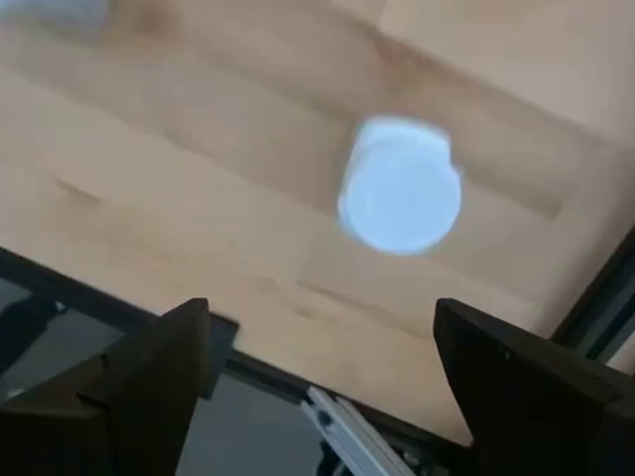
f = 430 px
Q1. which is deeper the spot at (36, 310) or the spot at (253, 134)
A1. The spot at (36, 310).

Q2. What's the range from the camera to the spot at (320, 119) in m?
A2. About 0.218 meters.

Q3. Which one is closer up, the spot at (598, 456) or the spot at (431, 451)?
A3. The spot at (598, 456).

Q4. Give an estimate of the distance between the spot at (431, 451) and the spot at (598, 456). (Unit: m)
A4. About 0.229 meters.

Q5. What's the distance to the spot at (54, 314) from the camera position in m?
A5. About 0.256 meters.

